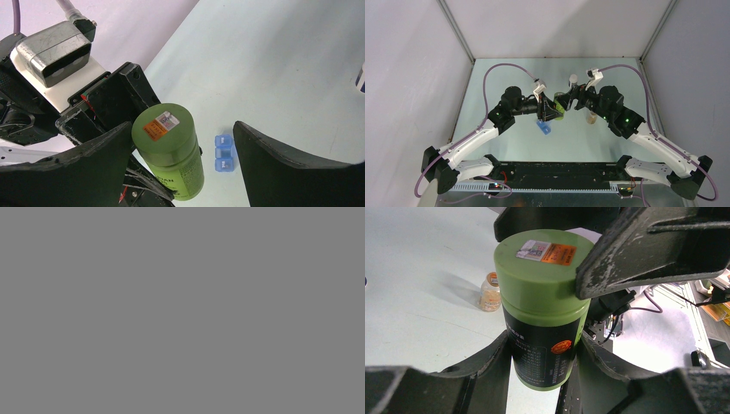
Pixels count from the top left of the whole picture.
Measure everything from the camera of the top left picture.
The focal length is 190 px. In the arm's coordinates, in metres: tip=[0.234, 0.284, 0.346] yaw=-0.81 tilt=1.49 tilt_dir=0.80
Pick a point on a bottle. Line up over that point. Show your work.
Bottle: at (170, 141)
Spot straight below the gripper: (183, 125)
Gap right in the image ≈ -0.004 m
Gap up in the image ≈ -0.018 m
Image right, in the arm's axes = (cos(yaw), sin(yaw)) = (cos(-0.81), sin(-0.81)) = (0.689, -0.724)
Image up, in the arm's axes = (-sin(yaw), cos(yaw)) = (0.724, 0.689)
Move = gap right × image right + gap up × image up = -0.004 × (0.689, -0.724) + (-0.018) × (0.724, 0.689) = (-0.016, -0.010) m
Target = tip + move = (0.234, 0.284) + (-0.016, -0.010) = (0.218, 0.274) m
Distance to move = √((-0.016)² + (-0.010)²) = 0.019 m
Already lined up (within 0.02 m)? 0.019 < 0.02, so yes
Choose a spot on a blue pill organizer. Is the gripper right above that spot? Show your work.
Blue pill organizer: at (224, 153)
Spot straight below the gripper: (183, 125)
Gap right in the image ≈ -0.063 m, after correcting for the viewing angle (in raw pixels, the point is right of the landing spot)
Gap up in the image ≈ 0.079 m, after correcting for the viewing angle (in raw pixels, the point is below the landing spot)
Image right, in the arm's axes = (cos(yaw), sin(yaw)) = (cos(-0.81), sin(-0.81)) = (0.689, -0.724)
Image up, in the arm's axes = (-sin(yaw), cos(yaw)) = (0.724, 0.689)
Move = gap right × image right + gap up × image up = -0.063 × (0.689, -0.724) + 0.079 × (0.724, 0.689) = (0.014, 0.100) m
Target = tip + move = (0.234, 0.284) + (0.014, 0.100) = (0.248, 0.384) m
Distance to move = √(0.014² + 0.100²) = 0.101 m
Lined up (within 0.02 m)? 0.101 ≥ 0.02, so no
